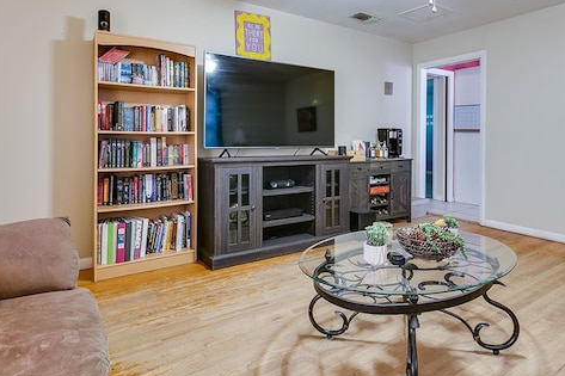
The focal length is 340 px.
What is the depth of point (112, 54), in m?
2.73
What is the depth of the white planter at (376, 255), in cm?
171.5
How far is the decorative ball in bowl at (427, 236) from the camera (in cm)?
166.3
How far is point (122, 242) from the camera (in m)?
2.67
